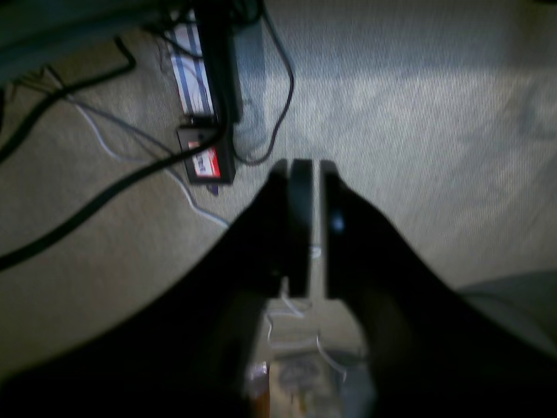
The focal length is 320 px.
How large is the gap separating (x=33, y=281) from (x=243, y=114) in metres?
0.868

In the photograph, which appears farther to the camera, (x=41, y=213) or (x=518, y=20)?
(x=41, y=213)

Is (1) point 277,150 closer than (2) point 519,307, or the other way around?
(1) point 277,150

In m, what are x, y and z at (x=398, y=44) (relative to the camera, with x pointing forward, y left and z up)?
(0.603, -0.236, 0.322)

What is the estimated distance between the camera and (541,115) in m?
0.677

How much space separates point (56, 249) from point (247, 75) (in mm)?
741

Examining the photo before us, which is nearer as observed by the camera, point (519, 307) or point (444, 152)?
point (444, 152)

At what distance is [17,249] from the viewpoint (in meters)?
0.956

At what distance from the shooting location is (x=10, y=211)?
86.8cm

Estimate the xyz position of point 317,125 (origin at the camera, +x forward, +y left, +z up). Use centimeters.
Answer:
(71.2, -9.0, 18.8)

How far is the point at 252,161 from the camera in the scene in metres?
0.771

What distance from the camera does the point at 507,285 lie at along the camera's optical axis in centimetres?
107.9

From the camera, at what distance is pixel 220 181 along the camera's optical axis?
2.256ft

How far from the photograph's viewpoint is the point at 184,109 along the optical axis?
633 mm

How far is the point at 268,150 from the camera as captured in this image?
757 millimetres

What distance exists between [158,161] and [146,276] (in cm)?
43.2

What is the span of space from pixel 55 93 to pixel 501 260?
4.254ft

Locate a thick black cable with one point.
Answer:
(53,232)
